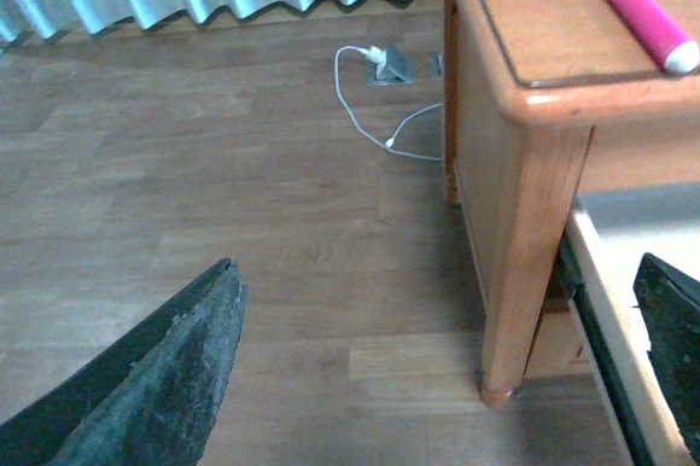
Robot, how far forward along the tool axis is the pink marker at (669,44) from your fingertips? Report lengths in cm. Answer in JSON.
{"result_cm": 17.4}
Lateral offset direction of the pink marker relative to the TCP: left or right? Answer in JSON.
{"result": "right"}
In the wrist camera's image, what's the vertical gap between the pink marker and the gripper's pointing direction? Report lengths in cm. Answer in JSON. Count down as positive.
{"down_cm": -0.8}
